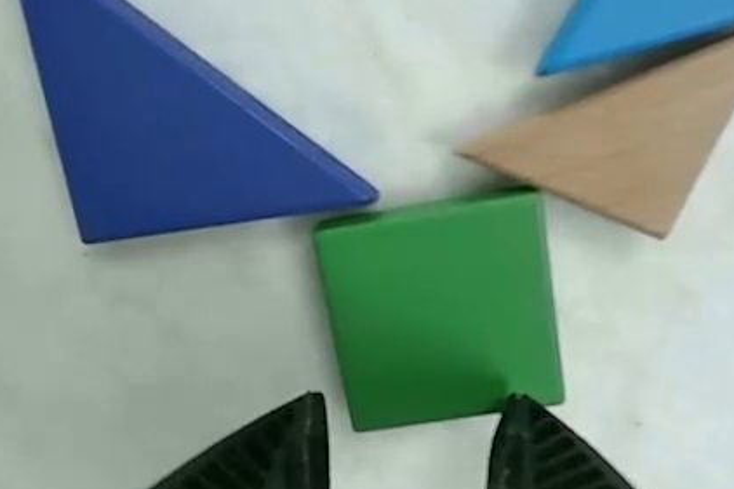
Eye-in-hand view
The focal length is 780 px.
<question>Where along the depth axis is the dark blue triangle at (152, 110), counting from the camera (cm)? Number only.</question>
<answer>11.6</answer>
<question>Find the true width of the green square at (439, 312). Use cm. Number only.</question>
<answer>3.5</answer>
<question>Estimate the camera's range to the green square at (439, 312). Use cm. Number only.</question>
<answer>12.2</answer>
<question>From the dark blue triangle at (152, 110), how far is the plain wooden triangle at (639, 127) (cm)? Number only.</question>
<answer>7.1</answer>
